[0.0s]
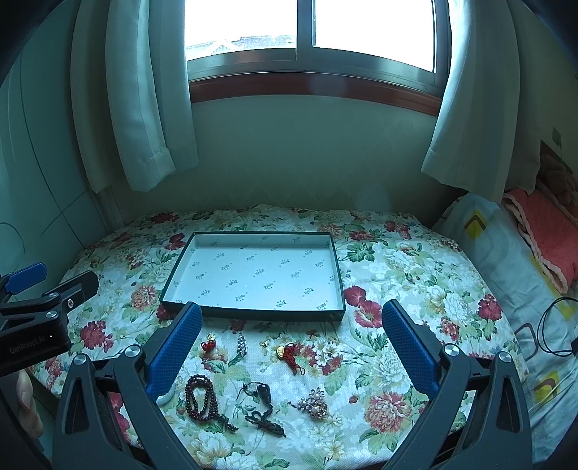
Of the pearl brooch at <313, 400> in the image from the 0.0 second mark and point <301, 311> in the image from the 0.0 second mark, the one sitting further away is point <301, 311> in the image from the 0.0 second mark.
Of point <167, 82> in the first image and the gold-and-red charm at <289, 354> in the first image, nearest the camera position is the gold-and-red charm at <289, 354> in the first image.
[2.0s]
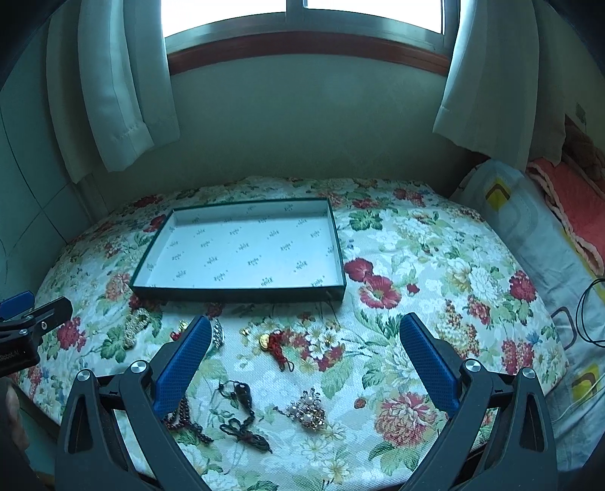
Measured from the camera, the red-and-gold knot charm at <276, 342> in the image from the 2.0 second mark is 25.9 centimetres away.
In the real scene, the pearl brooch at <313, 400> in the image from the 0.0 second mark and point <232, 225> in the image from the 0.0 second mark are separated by 47.5 centimetres, point to point.
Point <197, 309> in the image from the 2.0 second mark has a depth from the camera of 30.0 centimetres.
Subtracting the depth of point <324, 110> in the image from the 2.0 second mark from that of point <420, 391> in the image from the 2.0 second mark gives -32.7 centimetres.
